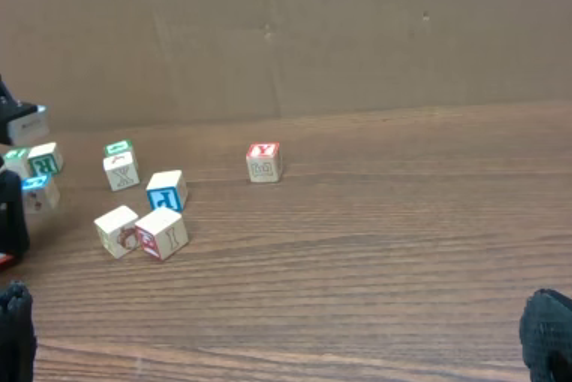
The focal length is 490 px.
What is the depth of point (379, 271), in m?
0.365
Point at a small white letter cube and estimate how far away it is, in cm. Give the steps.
Pixel: (116, 224)
Opposite edges: (111, 213), (130, 250)
Size in pixels = √((130 − 111)² + (250 − 213)²) = 42 px
True size ≈ 3.7 cm
Depth = focal length × true size ÷ size in pixels = 490 × 3.7 ÷ 42 = 43.2 cm
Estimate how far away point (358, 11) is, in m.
0.582
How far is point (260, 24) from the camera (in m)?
0.613
